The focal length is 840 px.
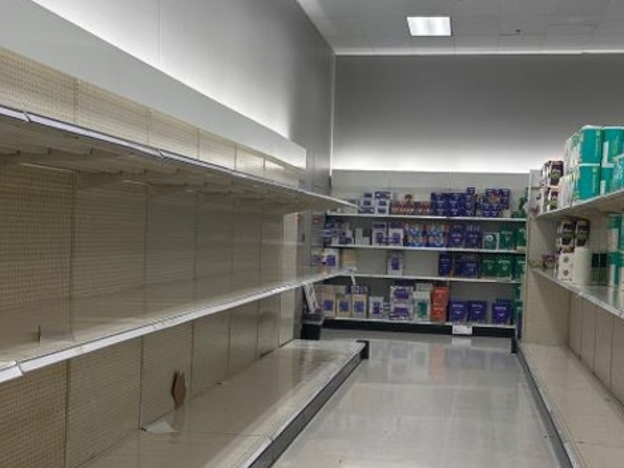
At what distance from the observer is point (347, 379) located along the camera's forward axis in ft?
22.9

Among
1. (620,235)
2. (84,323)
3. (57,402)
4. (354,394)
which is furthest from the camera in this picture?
(354,394)

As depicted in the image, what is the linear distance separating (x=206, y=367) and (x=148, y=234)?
4.39ft

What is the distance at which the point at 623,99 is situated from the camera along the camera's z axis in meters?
10.7

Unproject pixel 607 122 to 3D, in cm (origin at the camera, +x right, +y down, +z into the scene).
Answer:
(377, -141, 1078)

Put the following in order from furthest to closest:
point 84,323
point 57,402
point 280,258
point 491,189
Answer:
1. point 491,189
2. point 280,258
3. point 57,402
4. point 84,323

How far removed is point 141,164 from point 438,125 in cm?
827

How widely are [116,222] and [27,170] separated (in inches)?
36.2

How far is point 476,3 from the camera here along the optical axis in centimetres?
870

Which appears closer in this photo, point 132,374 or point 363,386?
point 132,374

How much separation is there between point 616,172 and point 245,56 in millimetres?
3534

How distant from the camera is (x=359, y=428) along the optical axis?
5268mm

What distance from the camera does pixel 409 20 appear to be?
9.55m

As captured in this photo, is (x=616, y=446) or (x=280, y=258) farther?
(x=280, y=258)

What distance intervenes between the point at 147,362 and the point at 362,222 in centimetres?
707

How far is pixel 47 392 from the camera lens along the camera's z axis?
10.5 feet

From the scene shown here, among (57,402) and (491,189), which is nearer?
(57,402)

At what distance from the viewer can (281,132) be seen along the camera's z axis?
28.6ft

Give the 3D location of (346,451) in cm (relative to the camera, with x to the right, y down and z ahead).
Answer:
(20, 123, 471)

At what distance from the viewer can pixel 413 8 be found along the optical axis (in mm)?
9038

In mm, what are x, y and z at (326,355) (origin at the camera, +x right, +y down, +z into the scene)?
(131, 1095, 7484)

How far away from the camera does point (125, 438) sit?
13.2 feet

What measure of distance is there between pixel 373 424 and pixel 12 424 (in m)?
2.89
